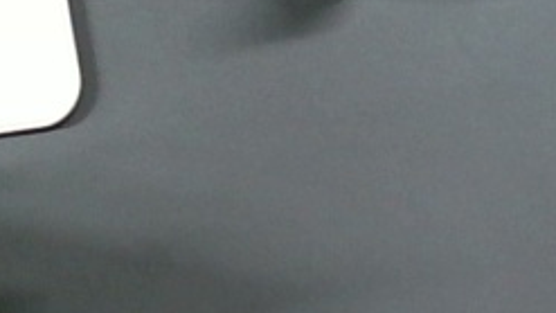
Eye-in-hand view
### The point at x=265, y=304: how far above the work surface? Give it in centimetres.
roughly 0.0 centimeters

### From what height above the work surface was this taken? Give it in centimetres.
roughly 65.1 centimeters

